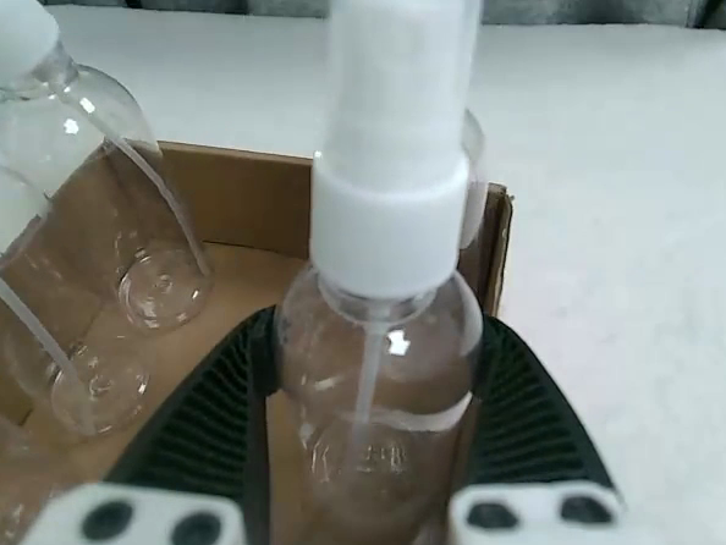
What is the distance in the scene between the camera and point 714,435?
0.614 feet

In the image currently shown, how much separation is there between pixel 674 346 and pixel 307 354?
0.530 ft

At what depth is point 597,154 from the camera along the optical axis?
28.9 centimetres

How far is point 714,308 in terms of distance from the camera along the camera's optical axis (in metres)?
0.22

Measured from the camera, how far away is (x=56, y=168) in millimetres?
166

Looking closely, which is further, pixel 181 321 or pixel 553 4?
pixel 553 4

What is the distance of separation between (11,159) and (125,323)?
0.287 feet

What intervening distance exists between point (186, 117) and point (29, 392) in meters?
0.20

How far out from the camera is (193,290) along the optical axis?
0.24 metres

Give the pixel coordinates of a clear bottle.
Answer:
[379,395]

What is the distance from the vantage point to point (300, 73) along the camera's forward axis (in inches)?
14.71

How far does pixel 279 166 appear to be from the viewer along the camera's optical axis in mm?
211

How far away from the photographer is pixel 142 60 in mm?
404

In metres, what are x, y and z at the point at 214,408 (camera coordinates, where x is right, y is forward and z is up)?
(-0.027, 0.104, -0.025)

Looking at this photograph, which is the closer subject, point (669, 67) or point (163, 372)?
point (163, 372)

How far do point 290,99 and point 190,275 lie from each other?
0.538ft

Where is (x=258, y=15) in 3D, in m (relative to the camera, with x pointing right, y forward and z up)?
(-0.077, 0.409, 0.189)

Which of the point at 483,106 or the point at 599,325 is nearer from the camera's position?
the point at 599,325
